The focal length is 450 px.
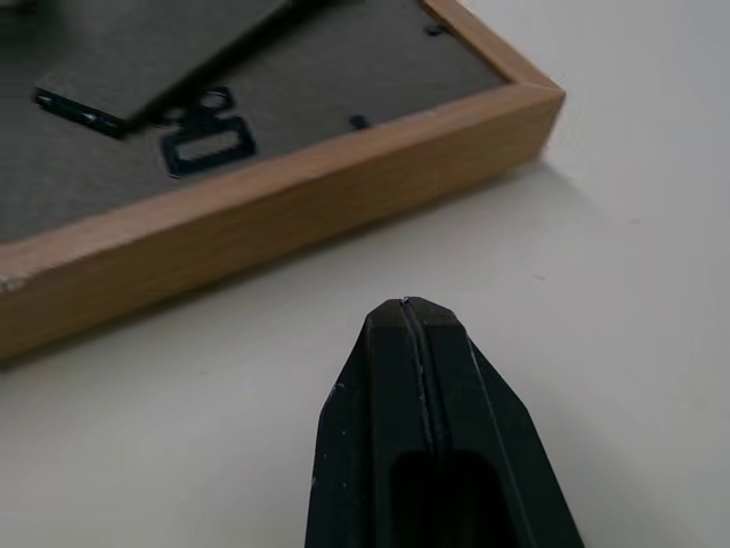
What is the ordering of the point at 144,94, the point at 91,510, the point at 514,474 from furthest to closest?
1. the point at 144,94
2. the point at 91,510
3. the point at 514,474

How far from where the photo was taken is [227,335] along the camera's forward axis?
0.101 metres

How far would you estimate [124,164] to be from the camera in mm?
99

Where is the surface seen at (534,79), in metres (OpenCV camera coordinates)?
(0.044, -0.049, 0.113)

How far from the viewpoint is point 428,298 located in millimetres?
106

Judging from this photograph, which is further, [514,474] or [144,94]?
[144,94]

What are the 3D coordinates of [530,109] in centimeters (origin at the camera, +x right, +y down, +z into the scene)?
(4.2, -4.0, 10.9)

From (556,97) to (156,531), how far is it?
126 mm

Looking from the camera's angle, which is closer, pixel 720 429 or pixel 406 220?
pixel 720 429

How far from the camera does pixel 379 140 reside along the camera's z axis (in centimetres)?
10.0

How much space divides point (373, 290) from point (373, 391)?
45 mm

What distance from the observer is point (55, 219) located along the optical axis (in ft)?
0.297

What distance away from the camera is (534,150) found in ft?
0.397

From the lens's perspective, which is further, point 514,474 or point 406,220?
point 406,220

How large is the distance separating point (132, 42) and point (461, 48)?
0.292 feet

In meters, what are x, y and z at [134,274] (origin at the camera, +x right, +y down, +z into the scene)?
(-0.046, 0.000, 0.092)

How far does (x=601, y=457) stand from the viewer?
0.281ft

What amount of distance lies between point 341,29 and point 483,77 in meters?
0.045

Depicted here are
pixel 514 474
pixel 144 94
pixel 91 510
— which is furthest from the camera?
pixel 144 94

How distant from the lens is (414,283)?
0.357ft

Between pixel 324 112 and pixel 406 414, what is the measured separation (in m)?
0.076

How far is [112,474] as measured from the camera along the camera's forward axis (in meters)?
0.084

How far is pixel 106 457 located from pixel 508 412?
0.075m
